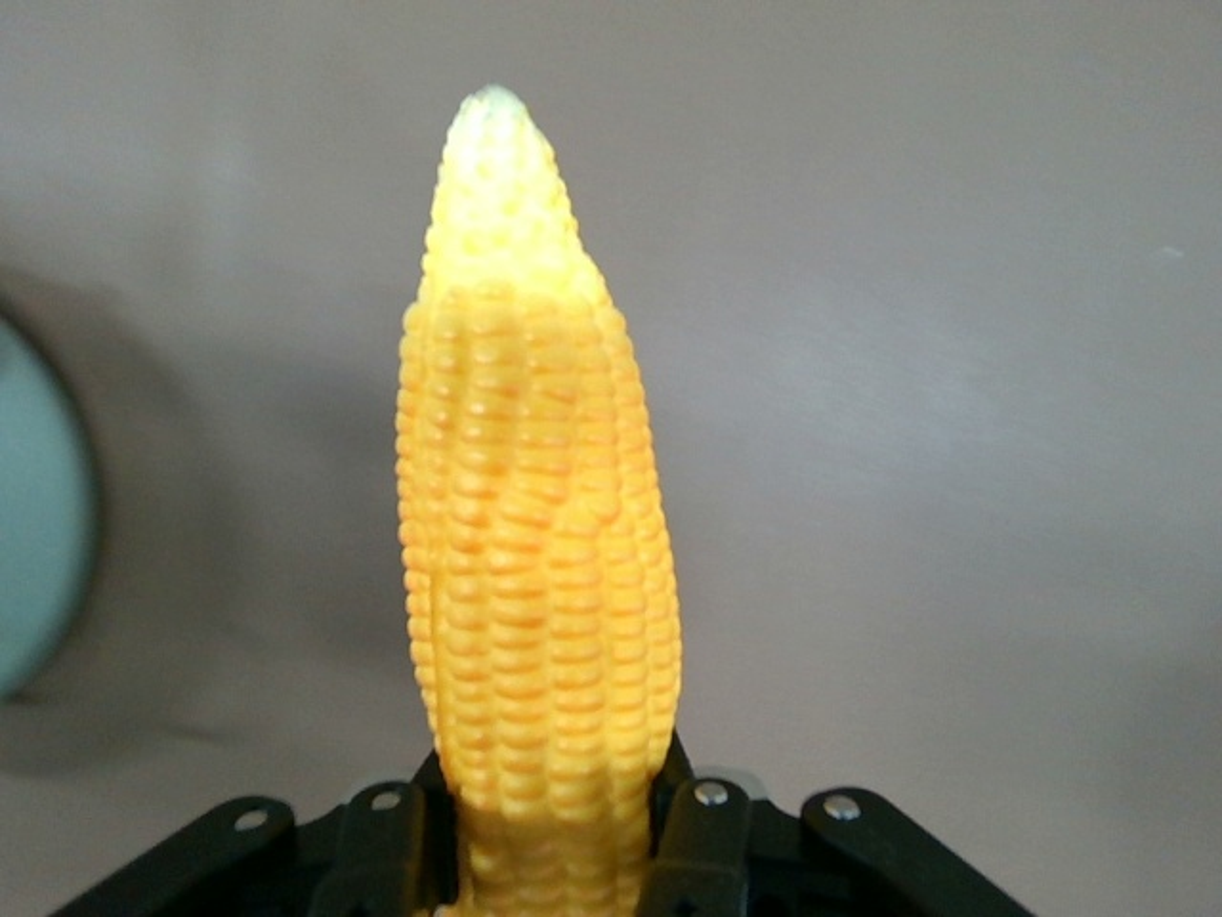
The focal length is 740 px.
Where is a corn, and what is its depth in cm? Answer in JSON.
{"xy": [531, 526], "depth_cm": 11.3}
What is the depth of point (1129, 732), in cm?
36.6
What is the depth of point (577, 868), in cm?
11.9
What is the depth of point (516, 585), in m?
0.11
